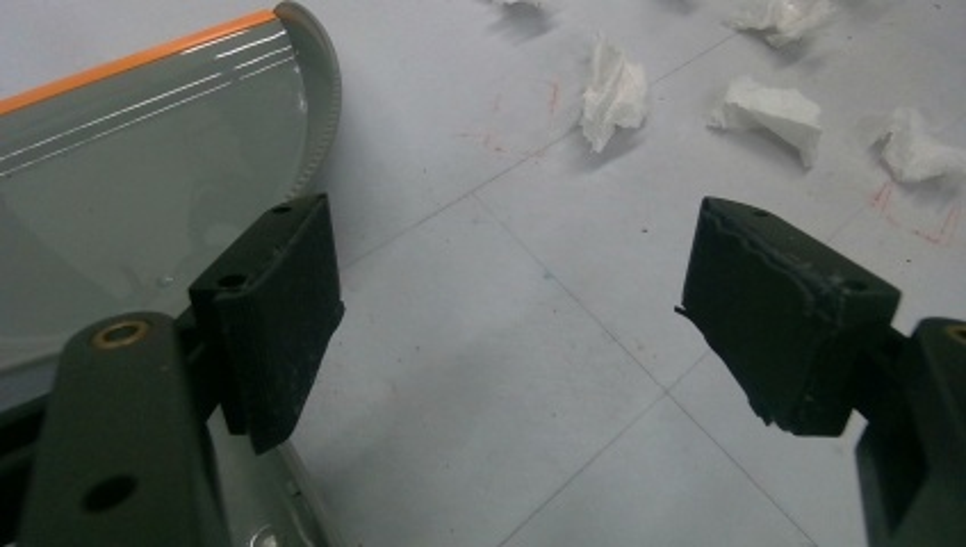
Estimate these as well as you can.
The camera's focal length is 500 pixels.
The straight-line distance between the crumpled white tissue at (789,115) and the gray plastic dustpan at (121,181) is 24.9 centimeters.
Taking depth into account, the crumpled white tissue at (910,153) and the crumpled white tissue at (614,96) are 11.4 centimeters apart.
